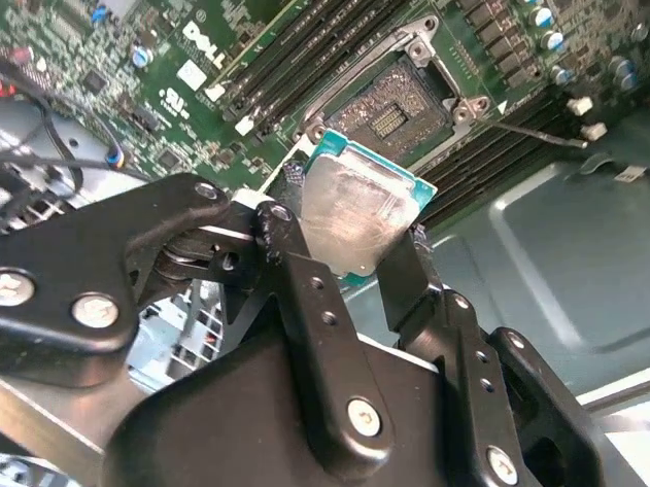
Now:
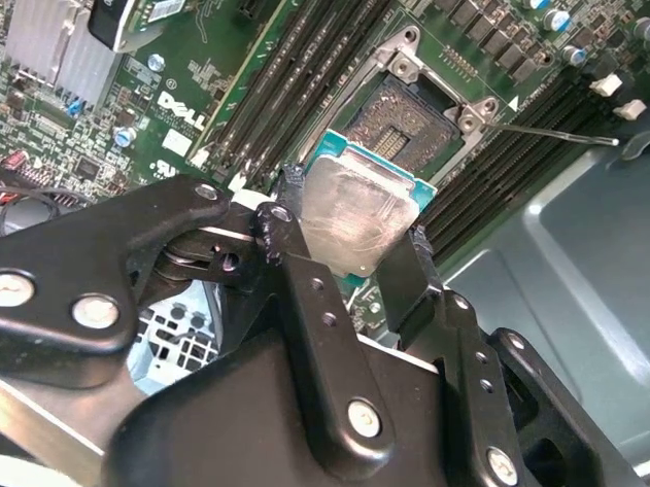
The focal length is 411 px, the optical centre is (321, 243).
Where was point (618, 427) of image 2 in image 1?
hidden
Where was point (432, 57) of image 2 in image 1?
[443, 48]
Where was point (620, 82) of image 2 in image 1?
[591, 106]
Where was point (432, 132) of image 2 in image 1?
[428, 116]
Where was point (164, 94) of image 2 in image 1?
[191, 24]
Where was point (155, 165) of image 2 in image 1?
[164, 92]
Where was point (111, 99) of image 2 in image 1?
[137, 16]
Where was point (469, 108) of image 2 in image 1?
[465, 102]
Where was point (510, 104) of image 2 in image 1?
[499, 106]
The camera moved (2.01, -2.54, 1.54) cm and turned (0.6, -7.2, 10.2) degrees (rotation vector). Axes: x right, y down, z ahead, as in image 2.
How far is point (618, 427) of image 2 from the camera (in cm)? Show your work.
In image 1: hidden, so can't triangulate
Depth: about 14.9 cm
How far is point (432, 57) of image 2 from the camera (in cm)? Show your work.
In image 1: (443, 48)
Lens distortion: small
Without the rotation = (443, 48) rotated by (-0.6, 7.2, -10.2) degrees = (462, 22)
Shift in y = 22 - 57 = -35 px
Pixels from centre = 22 - 243 = -221 px
Depth = (focal length * move down - pixels from centre * move ahead) / shift = (411 * (-2.54) - (-221) * 1.54) / (-35) = (-1043.94 - (-340.34)) / (-35) = -703.6 / (-35) = 20.1 cm
